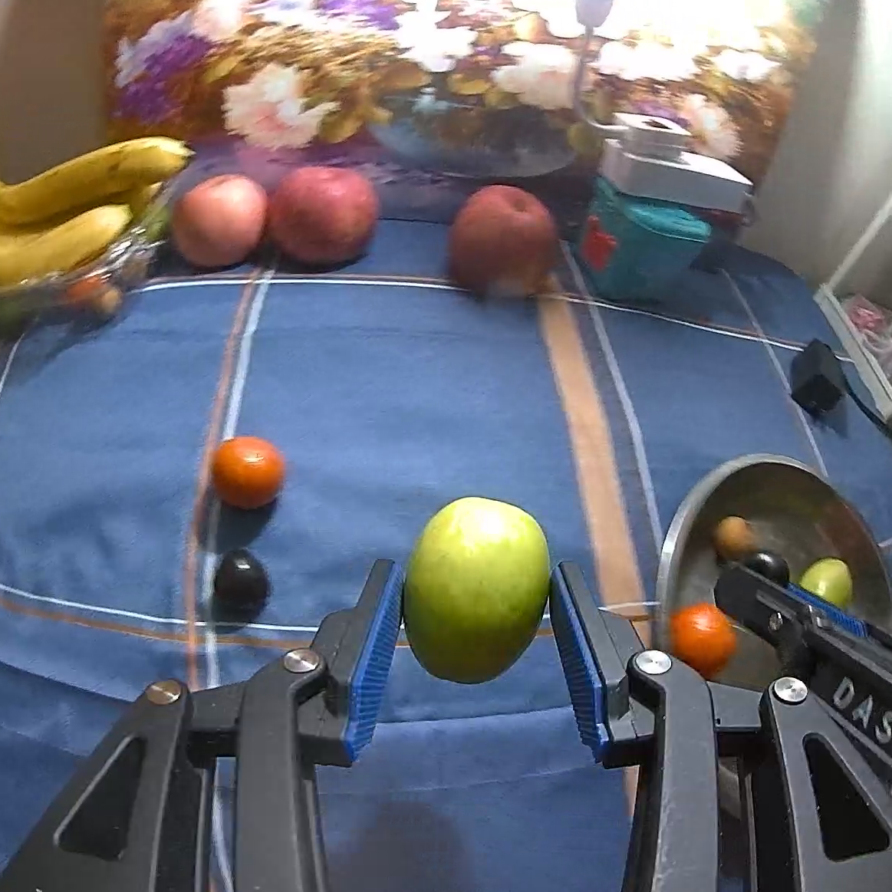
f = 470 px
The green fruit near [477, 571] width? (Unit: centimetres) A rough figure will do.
Maybe 4 centimetres.
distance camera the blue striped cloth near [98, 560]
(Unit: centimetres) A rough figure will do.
About 18 centimetres from the camera.
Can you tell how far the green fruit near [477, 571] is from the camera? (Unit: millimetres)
109 millimetres from the camera.
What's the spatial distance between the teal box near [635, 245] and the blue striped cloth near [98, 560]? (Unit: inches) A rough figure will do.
About 16 inches.
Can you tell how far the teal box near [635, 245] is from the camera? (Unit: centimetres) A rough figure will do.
It's 31 centimetres away.
